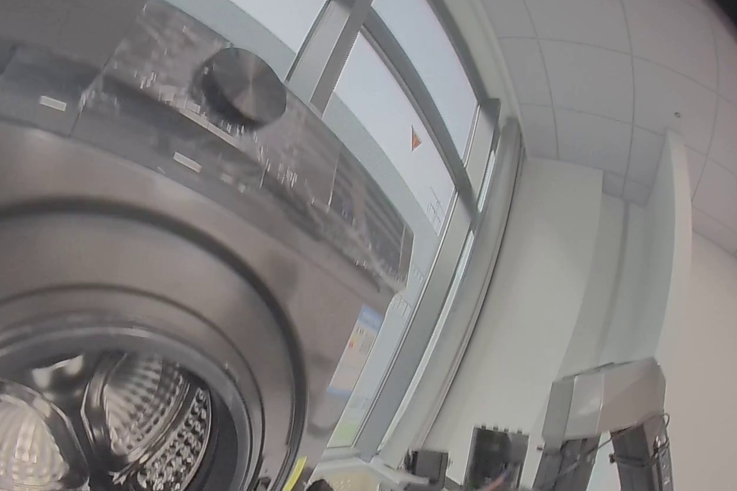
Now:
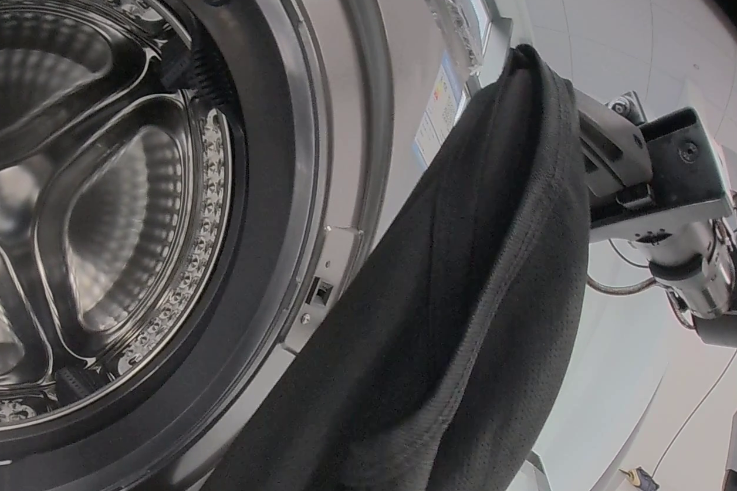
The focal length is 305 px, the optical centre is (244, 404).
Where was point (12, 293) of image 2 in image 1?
[63, 427]
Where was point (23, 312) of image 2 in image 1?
[69, 440]
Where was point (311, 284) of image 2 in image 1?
[256, 481]
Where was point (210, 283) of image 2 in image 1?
[198, 472]
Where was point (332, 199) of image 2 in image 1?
[268, 439]
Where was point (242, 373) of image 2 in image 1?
out of view
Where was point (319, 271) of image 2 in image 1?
[261, 475]
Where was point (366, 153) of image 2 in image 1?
[291, 409]
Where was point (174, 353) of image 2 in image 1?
out of view
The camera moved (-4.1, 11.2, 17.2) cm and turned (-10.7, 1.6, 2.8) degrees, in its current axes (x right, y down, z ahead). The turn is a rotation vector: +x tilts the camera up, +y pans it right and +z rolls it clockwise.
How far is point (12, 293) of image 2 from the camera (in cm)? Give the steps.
In image 1: (63, 427)
Lens distortion: too large to triangulate
Depth ~ 31.1 cm
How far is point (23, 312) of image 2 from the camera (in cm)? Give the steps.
In image 1: (69, 440)
Lens distortion: too large to triangulate
Depth ~ 33.5 cm
